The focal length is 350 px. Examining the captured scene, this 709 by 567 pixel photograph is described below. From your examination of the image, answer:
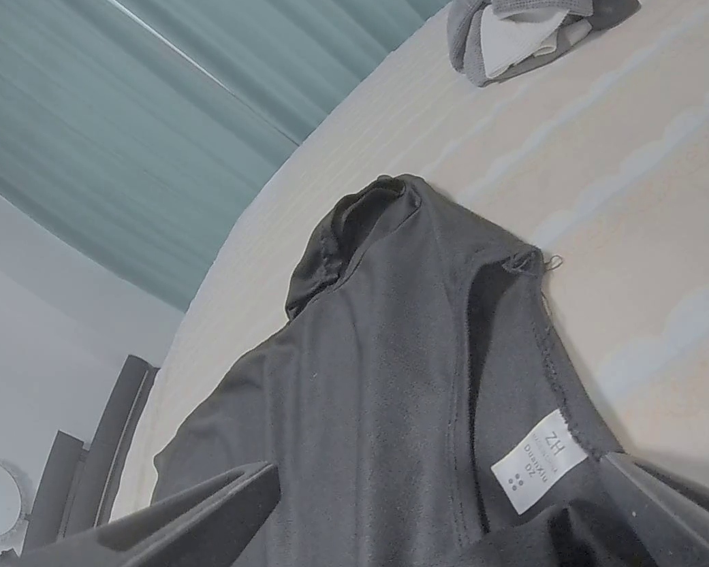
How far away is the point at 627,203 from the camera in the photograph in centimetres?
12.2

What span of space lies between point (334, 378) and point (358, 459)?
2.79 inches

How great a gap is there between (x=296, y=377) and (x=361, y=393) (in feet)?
0.322

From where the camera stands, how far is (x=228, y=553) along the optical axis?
0.234 ft

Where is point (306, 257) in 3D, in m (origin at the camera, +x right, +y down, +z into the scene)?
(-0.043, -0.023, 0.317)

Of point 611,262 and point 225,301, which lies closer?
point 611,262

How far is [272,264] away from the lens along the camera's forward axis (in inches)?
22.04

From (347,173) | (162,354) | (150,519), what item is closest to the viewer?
(150,519)

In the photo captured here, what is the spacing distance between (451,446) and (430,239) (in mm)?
133

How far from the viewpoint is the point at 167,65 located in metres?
1.331

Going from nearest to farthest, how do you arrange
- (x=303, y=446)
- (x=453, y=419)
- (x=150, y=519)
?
(x=150, y=519) → (x=453, y=419) → (x=303, y=446)

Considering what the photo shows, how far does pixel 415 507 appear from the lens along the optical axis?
12.8 centimetres

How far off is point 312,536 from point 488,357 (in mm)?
138

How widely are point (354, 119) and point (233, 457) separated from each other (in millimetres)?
689

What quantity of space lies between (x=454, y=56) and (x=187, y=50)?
143.2 cm

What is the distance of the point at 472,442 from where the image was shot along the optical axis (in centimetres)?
12.4

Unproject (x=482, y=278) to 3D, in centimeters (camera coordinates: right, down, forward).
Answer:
(5.6, -0.3, 14.8)

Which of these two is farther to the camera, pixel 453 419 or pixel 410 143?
pixel 410 143

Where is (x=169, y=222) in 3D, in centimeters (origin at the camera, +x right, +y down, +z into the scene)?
(-106.9, -34.2, 195.5)

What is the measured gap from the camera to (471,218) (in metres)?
0.191

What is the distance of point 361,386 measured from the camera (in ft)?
0.650

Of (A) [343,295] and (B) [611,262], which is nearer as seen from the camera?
(B) [611,262]

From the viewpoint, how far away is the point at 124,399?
6.649 feet
